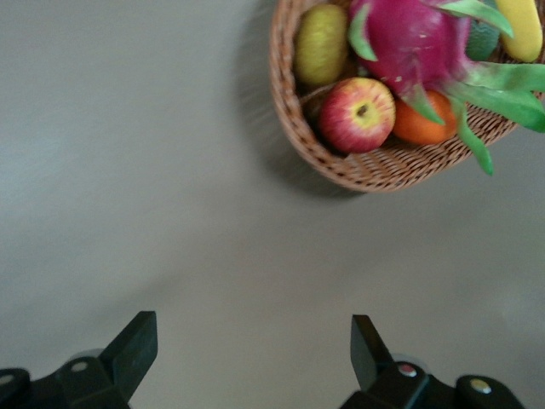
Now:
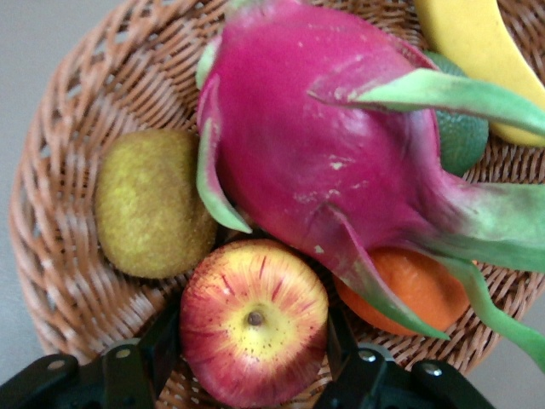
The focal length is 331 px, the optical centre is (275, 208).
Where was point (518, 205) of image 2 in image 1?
[491, 72]
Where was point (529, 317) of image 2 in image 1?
[485, 176]
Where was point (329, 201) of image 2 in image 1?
[414, 52]
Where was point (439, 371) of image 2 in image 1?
on the gripper
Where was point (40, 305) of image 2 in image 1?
[279, 77]
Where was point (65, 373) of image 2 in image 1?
on the gripper
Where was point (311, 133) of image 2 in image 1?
[415, 19]
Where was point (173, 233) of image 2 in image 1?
[334, 60]
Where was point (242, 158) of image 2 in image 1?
[378, 26]
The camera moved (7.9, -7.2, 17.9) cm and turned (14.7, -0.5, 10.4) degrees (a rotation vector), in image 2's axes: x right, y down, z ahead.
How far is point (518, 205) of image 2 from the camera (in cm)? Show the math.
Match in image 1: (491, 72)
Lens distortion: small
Without the rotation = (491, 72) rotated by (-14.7, 0.5, -10.4) degrees = (459, 129)
Shift in y = 129 - 205 = -76 px
Pixels from centre = 129 - 208 = -79 px
Depth = (focal length · move down - pixels from centre · move ahead) / shift = (331 · (-7.2) - (-79) · 17.9) / (-76) = (-2383.2 - (-1414.1)) / (-76) = -969.1 / (-76) = 12.8 cm
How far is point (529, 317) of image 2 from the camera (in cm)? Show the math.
Match in image 1: (485, 176)
Lens distortion: small
Without the rotation = (485, 176) rotated by (-14.7, 0.5, -10.4) degrees = (486, 223)
Shift in y = 223 - 317 = -94 px
Pixels from centre = 223 - 208 = 15 px
Depth = (focal length · move down - pixels from centre · move ahead) / shift = (331 · (-7.2) - 15 · 17.9) / (-94) = (-2383.2 - 268.5) / (-94) = -2651.7 / (-94) = 28.2 cm
